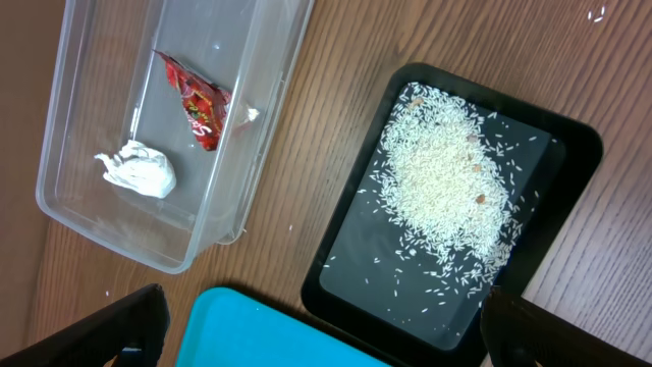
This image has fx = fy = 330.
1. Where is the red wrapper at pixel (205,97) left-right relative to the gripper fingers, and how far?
Left by 125 mm.
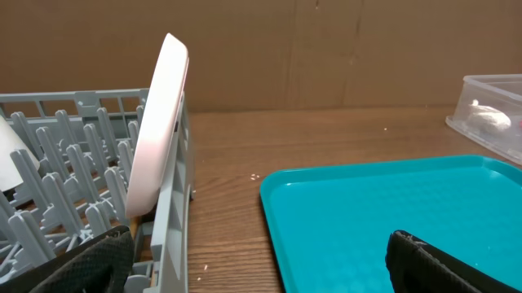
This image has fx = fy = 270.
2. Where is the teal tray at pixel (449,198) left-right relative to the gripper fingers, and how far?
Right by 263 mm.
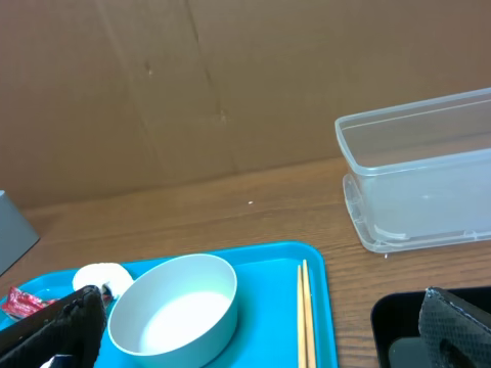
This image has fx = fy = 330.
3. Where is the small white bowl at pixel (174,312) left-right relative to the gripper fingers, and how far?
Left by 92 mm.
